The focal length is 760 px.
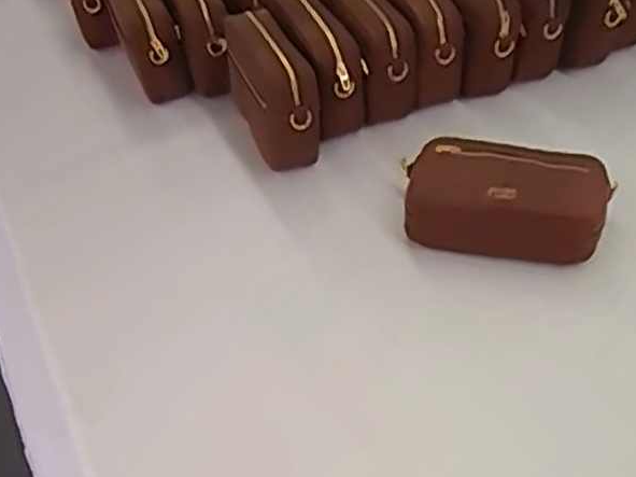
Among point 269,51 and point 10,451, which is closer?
point 269,51

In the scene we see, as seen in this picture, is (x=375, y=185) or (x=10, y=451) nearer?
(x=375, y=185)

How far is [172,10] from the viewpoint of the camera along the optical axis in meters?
1.001

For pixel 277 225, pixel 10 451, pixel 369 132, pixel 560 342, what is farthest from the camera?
pixel 10 451

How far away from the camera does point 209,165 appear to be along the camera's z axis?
907mm

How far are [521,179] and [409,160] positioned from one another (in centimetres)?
13.5

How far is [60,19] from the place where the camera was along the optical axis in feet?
4.218

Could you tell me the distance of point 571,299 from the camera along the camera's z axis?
722 millimetres

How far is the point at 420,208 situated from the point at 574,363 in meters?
0.213

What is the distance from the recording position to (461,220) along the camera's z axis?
29.58 inches

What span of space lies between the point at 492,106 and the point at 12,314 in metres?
0.598

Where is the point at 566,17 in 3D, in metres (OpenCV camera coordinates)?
(0.296, -0.262, 0.923)

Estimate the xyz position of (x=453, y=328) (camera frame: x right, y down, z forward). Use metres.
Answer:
(0.129, 0.086, 0.720)

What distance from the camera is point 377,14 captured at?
920mm

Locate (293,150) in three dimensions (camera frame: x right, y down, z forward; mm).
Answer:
(-28, -99, 865)

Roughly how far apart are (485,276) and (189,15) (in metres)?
0.512

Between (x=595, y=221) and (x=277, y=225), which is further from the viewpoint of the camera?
(x=277, y=225)

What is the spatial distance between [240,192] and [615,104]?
475 mm

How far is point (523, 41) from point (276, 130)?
0.319 m

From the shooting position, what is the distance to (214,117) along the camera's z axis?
3.202 ft

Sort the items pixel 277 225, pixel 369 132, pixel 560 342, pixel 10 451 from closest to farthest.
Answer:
pixel 560 342
pixel 277 225
pixel 369 132
pixel 10 451

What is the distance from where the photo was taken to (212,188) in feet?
2.850

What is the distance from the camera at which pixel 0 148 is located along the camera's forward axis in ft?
3.408
